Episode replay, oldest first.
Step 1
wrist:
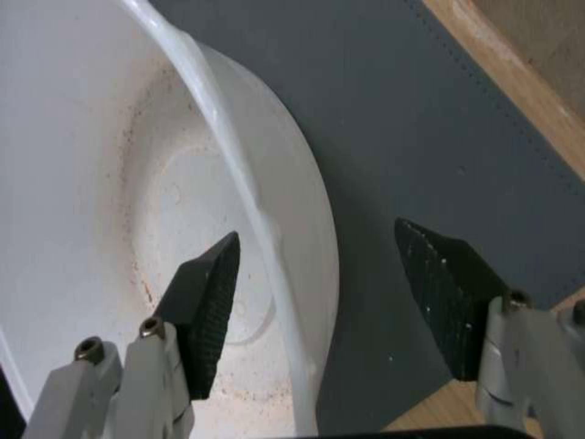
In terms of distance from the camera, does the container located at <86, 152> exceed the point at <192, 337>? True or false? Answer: True.
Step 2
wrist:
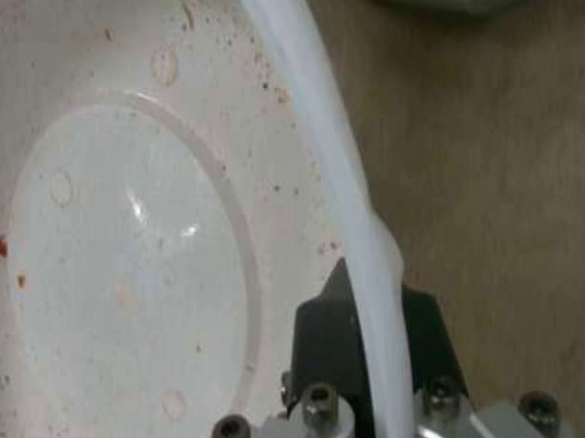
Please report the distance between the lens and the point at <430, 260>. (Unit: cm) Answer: 76.2 cm.
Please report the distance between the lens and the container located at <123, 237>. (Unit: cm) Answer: 18.9 cm.
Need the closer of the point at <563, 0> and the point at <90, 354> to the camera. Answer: The point at <90, 354>.
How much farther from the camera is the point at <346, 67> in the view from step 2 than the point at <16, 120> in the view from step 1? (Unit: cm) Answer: 63.5 cm.
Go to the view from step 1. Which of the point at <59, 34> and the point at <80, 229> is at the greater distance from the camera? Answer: The point at <80, 229>.
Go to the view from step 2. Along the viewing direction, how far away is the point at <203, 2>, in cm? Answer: 16.4 cm.
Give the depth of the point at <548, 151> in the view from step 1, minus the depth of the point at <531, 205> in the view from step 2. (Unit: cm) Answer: -54.3 cm.
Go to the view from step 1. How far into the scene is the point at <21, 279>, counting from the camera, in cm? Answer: 19.1 cm.
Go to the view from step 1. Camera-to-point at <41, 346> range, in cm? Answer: 19.4 cm.
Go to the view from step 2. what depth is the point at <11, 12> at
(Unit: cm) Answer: 18.0 cm.
